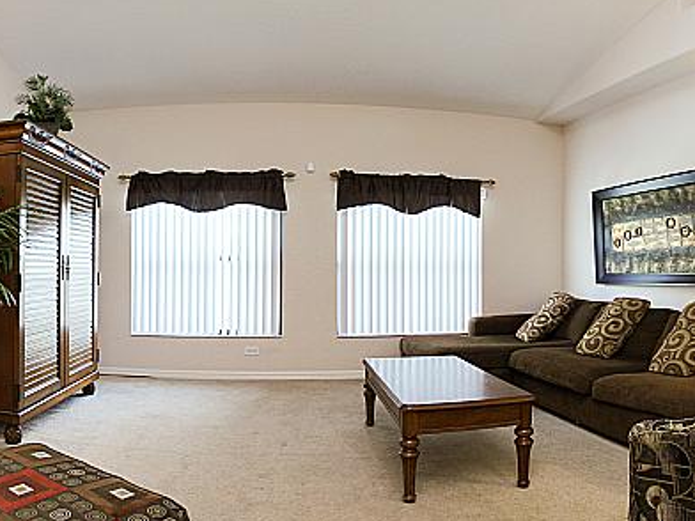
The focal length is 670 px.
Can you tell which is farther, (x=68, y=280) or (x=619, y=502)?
(x=68, y=280)

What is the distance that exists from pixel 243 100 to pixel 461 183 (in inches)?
89.1

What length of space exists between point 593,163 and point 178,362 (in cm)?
443

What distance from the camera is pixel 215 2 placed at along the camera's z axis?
483 cm

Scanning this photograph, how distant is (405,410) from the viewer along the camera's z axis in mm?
3080

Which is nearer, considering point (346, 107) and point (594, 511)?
point (594, 511)

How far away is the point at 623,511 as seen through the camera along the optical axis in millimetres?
2838

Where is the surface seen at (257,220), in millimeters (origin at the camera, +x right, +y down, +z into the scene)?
(-859, -385, 6494)

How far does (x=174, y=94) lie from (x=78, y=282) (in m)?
2.09

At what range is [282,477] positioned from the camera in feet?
11.1

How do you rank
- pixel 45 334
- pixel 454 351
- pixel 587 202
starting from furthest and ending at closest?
pixel 587 202
pixel 454 351
pixel 45 334

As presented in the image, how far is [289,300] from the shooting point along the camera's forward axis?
6446mm

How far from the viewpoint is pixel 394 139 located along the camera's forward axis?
6570 millimetres

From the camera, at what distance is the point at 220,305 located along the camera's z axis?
650cm

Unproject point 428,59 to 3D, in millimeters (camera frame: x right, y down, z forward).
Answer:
(679, -1679, 5554)

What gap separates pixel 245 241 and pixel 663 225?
3747 millimetres

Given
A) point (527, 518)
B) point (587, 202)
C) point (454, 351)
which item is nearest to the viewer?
point (527, 518)

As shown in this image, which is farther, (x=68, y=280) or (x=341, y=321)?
(x=341, y=321)

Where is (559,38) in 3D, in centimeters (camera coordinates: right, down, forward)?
(170, -178, 527)

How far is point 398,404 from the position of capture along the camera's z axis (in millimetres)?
3153

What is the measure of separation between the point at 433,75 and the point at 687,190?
230 cm

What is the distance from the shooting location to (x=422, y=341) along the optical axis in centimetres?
562

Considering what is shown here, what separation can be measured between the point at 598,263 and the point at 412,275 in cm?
178
